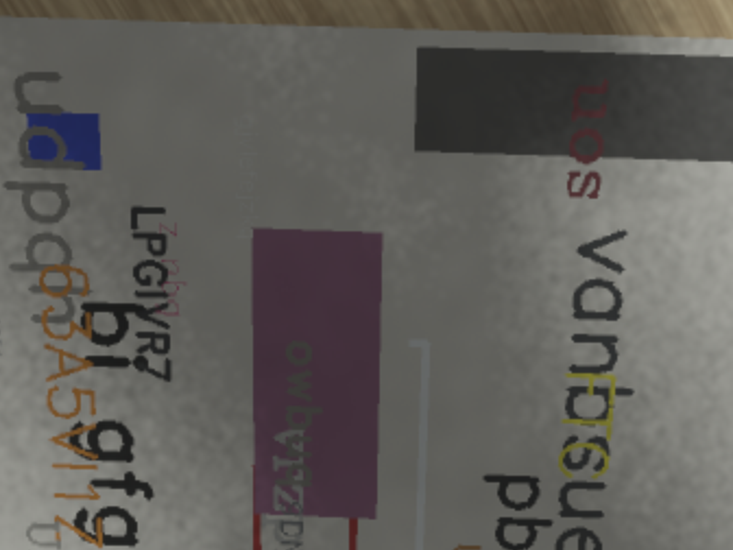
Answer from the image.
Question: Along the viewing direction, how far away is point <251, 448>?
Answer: About 18.5cm.

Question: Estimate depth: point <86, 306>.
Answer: Maybe 18.4cm.

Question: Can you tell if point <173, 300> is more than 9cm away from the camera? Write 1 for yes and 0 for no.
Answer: 1

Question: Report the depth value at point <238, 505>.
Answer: Looks like 18.7cm.

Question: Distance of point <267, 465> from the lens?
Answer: I'd estimate 18.5cm.

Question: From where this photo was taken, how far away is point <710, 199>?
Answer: It's roughly 16.8cm from the lens.

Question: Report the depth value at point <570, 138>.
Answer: Point <570, 138> sits about 16.9cm away.

